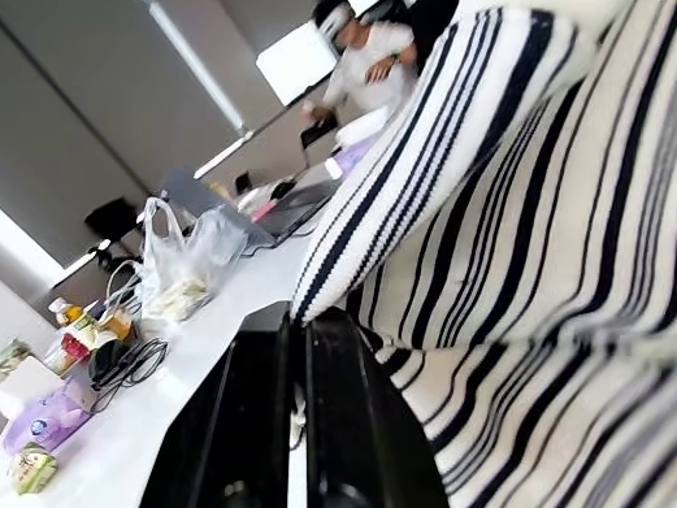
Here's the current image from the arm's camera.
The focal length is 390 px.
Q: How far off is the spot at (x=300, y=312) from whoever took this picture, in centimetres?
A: Approximately 8.2cm.
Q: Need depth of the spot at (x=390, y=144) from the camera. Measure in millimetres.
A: Around 91mm.
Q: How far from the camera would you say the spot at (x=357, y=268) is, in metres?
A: 0.085m from the camera.
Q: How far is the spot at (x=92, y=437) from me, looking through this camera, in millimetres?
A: Roughly 593mm from the viewpoint.
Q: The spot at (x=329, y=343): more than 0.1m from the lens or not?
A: No.
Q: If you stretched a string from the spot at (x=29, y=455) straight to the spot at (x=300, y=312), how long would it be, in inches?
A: 29.3in or so.
